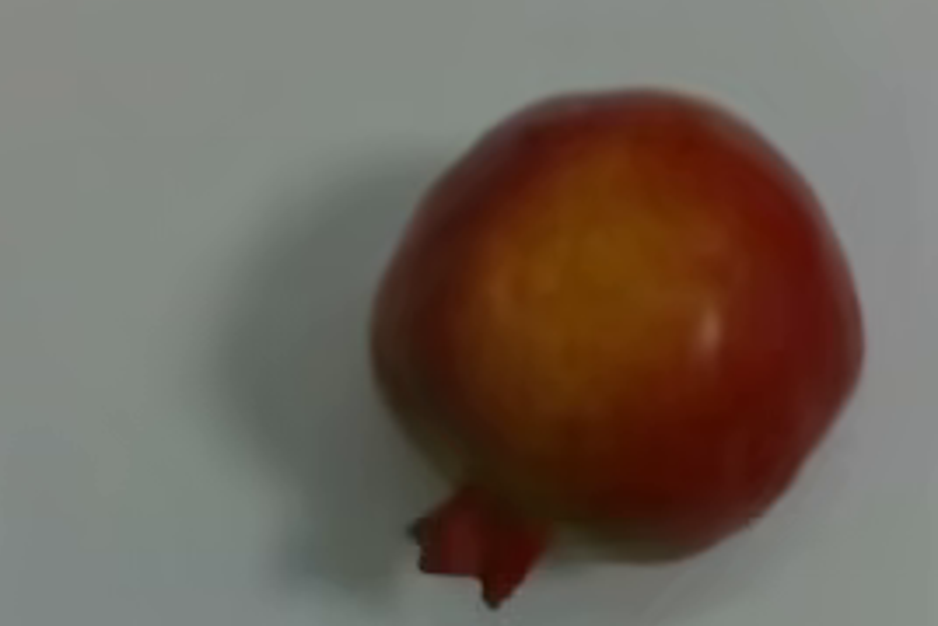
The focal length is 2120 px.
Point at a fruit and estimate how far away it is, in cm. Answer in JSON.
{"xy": [614, 330], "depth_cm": 31.4}
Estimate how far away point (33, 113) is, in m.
0.399
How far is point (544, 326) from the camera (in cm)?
31.4
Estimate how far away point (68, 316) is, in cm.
38.8
